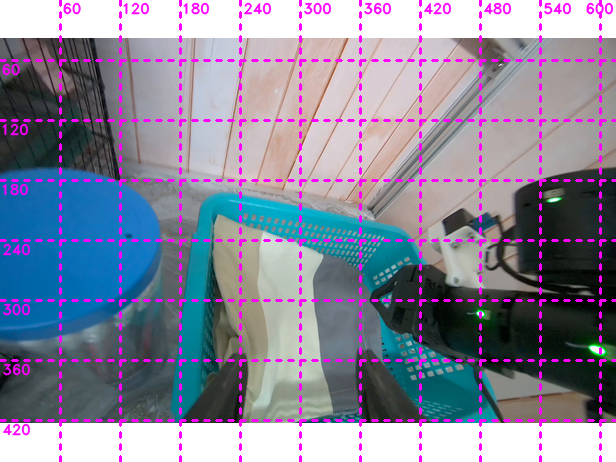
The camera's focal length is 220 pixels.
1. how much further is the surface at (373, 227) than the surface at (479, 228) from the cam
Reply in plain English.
I'd say 131 mm.
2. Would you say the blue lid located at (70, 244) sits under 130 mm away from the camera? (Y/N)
Y.
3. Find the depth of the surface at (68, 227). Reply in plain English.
About 87 mm.
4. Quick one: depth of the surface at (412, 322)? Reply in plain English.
Around 194 mm.
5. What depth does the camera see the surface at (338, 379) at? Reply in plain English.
About 291 mm from the camera.
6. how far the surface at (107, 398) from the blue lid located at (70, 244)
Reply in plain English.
204 mm or so.
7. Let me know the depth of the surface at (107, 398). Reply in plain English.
Depth: 196 mm.
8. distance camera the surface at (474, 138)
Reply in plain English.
The surface at (474, 138) sits about 436 mm away.
